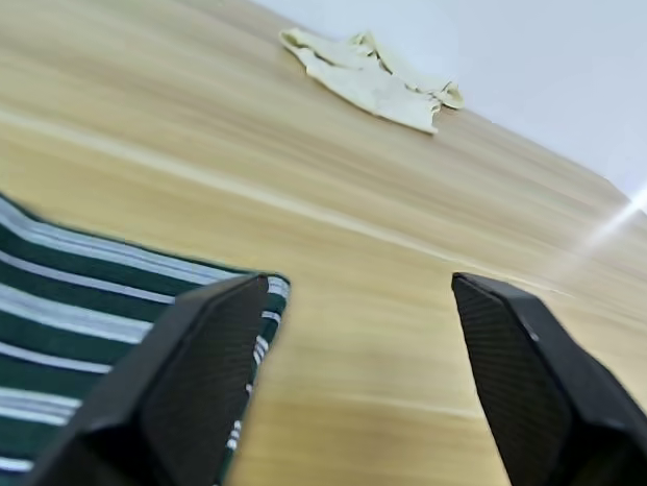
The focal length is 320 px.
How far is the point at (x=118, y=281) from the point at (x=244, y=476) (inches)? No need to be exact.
4 in
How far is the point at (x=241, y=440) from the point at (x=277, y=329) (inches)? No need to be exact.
2 in
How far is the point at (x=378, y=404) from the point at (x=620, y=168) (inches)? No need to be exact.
29 in
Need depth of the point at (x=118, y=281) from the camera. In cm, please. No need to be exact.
14 cm, roughly.
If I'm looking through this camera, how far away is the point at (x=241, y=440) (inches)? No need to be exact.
Roughly 4 in.
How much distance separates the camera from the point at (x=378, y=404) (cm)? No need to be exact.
It's 14 cm away.
